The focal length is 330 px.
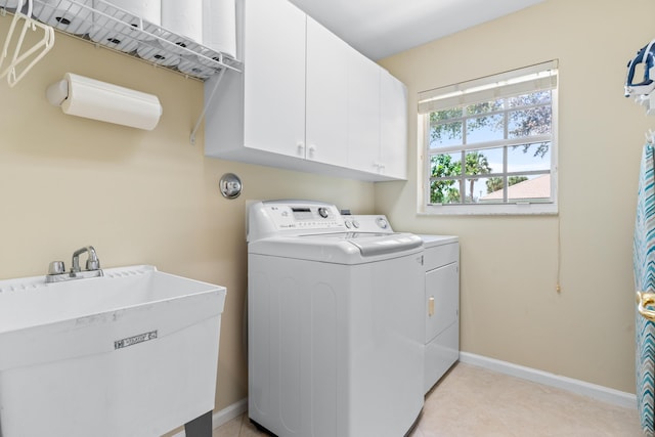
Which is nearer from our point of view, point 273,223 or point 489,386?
point 273,223

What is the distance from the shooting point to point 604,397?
78.8 inches

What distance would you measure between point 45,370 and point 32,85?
1032mm

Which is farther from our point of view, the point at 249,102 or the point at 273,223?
the point at 273,223

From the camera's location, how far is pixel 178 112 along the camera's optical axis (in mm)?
1619

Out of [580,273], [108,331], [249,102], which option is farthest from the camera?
[580,273]

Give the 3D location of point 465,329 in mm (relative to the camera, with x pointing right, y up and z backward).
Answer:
(1042, -837, -2527)

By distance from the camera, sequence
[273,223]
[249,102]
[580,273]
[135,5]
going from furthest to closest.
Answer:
[580,273] → [273,223] → [249,102] → [135,5]

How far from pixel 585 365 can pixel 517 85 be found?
1871 mm

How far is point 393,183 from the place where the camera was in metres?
2.91

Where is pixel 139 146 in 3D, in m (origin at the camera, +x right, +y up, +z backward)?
(-0.84, 0.32, -1.49)

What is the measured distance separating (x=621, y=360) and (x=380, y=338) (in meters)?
1.61

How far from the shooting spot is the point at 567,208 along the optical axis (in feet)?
6.97

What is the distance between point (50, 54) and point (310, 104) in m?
1.09

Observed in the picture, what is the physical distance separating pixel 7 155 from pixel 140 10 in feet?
2.23

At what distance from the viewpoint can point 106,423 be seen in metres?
0.83

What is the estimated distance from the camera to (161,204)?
5.13ft

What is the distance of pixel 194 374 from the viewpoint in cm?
100

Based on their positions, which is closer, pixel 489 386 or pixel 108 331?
pixel 108 331

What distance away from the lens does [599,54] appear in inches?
79.3

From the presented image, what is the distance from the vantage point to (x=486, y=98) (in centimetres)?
243

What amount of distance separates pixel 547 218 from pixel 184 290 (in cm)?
221

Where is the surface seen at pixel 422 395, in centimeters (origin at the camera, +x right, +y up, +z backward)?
(52, -97, -182)
